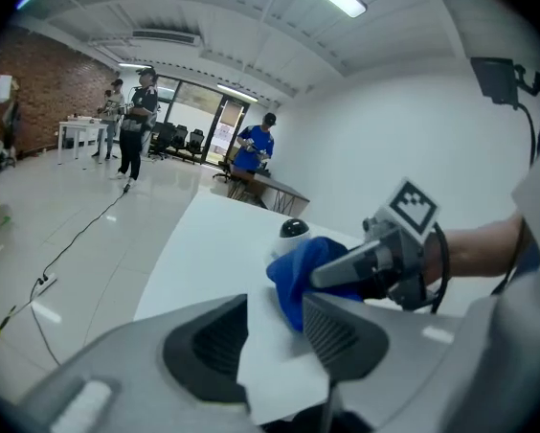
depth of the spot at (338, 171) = 1.44 meters
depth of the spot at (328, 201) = 1.47 meters
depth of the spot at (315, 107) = 2.11 meters
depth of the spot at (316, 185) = 1.70 meters
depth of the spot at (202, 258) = 0.25 meters
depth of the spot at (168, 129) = 3.26 meters
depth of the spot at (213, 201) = 0.50 meters
